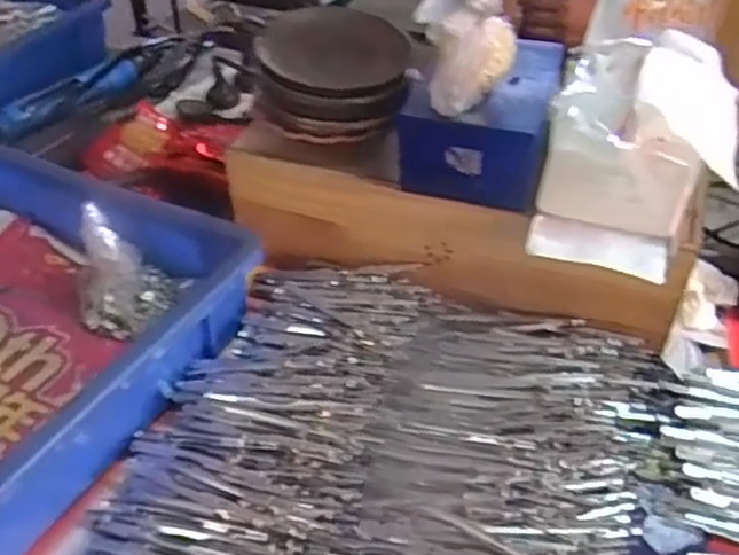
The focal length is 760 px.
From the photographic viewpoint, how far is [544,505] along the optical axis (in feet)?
1.393

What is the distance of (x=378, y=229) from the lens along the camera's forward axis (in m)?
0.568

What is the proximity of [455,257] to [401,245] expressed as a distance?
0.042 metres

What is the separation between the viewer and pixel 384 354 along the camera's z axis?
49.9 cm

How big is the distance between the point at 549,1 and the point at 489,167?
0.854 meters

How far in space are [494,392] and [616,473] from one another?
0.086 meters

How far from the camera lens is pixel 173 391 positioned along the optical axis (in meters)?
0.501

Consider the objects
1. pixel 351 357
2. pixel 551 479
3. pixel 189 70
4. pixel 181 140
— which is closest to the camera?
pixel 551 479

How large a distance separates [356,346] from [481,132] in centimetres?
16.1

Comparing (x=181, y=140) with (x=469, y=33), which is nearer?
(x=469, y=33)

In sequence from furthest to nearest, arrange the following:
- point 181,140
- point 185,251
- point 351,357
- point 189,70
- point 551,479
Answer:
point 189,70
point 181,140
point 185,251
point 351,357
point 551,479

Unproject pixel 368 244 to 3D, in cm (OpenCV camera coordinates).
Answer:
(-0.1, -2.5, 58.0)

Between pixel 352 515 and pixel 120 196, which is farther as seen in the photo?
pixel 120 196

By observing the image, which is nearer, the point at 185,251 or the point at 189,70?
the point at 185,251

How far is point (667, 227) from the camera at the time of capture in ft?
1.572

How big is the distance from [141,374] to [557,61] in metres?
0.361

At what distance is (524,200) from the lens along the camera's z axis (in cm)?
49.4

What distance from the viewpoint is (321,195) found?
0.569 metres

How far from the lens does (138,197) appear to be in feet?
1.890

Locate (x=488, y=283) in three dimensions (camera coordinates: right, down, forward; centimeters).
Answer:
(8.6, 0.5, 54.8)

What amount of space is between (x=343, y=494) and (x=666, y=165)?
0.274m

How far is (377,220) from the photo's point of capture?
1.857ft

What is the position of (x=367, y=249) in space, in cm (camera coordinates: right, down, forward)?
(-0.2, -2.2, 58.3)
